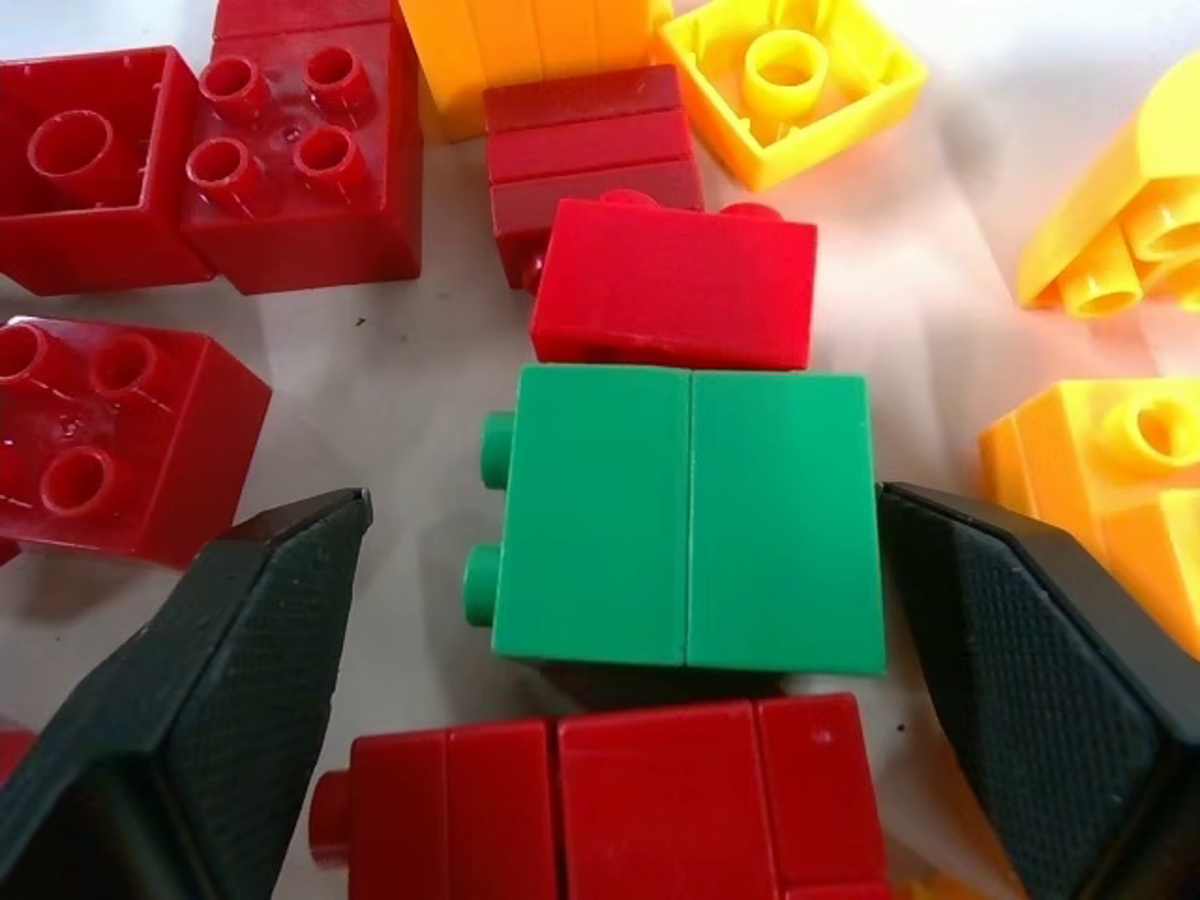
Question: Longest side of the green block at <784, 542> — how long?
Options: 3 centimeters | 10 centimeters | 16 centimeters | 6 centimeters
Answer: 3 centimeters

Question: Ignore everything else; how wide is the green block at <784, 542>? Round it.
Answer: 2 centimeters

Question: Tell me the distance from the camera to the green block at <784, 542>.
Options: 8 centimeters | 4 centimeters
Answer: 8 centimeters

